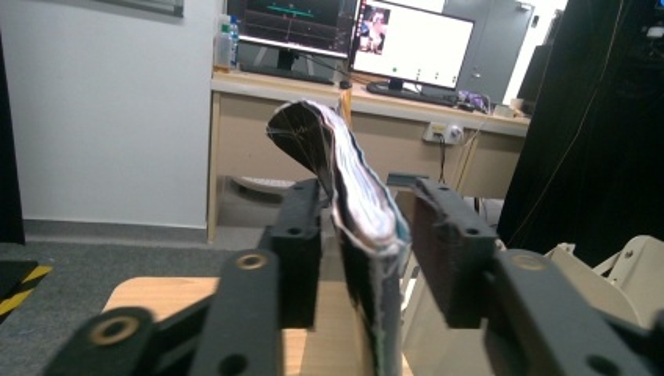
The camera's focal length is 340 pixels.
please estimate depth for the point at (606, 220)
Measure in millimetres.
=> Maybe 1461 millimetres.
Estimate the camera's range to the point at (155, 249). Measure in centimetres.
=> About 144.9 centimetres.
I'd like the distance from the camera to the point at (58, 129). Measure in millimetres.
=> 1261 millimetres, roughly.
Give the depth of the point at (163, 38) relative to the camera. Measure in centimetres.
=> It's about 120.4 centimetres away.
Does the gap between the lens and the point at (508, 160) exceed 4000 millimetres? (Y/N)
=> N
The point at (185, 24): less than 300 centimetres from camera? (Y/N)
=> Y
